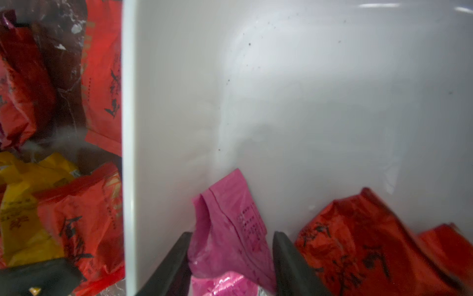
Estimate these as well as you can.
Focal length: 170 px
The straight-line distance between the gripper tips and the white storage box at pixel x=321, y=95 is nine centimetres.
